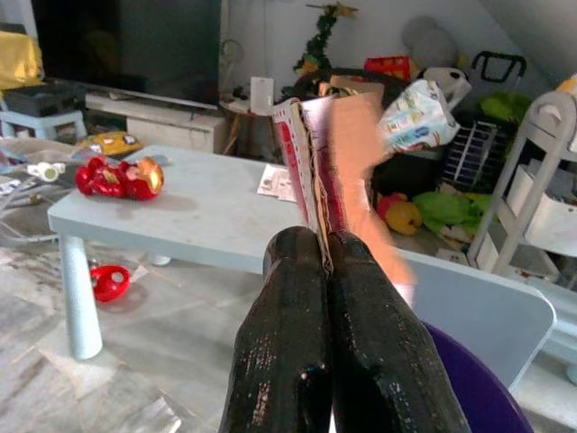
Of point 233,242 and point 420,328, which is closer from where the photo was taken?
point 420,328

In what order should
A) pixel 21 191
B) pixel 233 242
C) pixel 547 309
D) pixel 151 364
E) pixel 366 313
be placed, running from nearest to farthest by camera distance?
pixel 366 313 → pixel 547 309 → pixel 233 242 → pixel 151 364 → pixel 21 191

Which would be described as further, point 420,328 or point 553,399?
point 553,399

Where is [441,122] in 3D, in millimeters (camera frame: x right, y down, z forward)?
(505, -319, 1229)

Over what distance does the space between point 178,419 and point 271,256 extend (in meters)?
0.971

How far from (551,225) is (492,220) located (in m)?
0.334

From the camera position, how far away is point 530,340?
488mm

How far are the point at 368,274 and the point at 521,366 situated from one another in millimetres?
559

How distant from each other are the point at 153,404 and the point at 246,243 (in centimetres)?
49.2

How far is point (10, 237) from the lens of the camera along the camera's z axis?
4.137ft

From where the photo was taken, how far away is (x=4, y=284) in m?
1.165

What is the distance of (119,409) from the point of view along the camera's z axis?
2.906ft

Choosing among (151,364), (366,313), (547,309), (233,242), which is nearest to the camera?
(366,313)

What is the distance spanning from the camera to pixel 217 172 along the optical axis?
1046 millimetres

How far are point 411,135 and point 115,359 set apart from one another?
1149mm

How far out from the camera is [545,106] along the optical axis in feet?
3.921

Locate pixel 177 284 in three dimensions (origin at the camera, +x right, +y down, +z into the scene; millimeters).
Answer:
(-394, 234, 1260)

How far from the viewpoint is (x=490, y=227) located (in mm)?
1421

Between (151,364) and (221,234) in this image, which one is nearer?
(221,234)

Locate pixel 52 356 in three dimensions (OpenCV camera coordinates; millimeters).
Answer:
(-640, 375, 977)

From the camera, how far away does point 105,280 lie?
3.854 ft

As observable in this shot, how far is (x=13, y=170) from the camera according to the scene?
1226 mm

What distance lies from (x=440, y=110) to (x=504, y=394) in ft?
3.421
